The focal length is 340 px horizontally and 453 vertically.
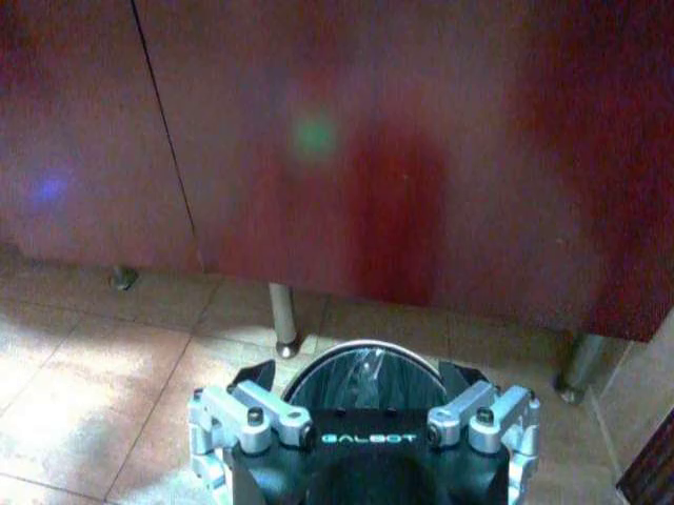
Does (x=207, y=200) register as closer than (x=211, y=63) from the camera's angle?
No

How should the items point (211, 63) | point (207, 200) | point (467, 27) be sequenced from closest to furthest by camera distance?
point (467, 27) < point (211, 63) < point (207, 200)

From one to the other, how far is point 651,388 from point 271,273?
24.69 inches

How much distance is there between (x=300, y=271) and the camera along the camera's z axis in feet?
1.958

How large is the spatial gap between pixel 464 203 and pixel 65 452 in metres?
0.821

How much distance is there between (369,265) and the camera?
1.830 ft

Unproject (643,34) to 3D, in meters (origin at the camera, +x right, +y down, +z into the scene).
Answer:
(0.304, -0.168, 0.343)

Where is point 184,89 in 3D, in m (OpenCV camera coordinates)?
(-0.215, -0.175, 0.474)

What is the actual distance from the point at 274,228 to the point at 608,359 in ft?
2.078

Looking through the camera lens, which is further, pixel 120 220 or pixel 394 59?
pixel 120 220

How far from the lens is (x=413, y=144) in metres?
0.446

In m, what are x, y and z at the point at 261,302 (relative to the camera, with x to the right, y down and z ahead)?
(-0.204, 0.086, 0.894)

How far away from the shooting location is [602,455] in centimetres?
63.1

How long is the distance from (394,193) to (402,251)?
0.262 ft

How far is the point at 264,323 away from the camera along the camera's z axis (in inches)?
33.63

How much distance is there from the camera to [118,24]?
452mm

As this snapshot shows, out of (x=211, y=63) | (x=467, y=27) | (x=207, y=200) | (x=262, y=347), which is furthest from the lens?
(x=262, y=347)

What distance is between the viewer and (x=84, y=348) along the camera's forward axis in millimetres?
828

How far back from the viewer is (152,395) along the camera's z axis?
749 mm

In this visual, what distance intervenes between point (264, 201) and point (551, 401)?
2.106 ft

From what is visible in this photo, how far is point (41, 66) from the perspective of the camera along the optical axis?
50.7cm

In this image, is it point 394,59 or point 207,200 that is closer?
point 394,59

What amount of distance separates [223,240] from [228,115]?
0.178 metres
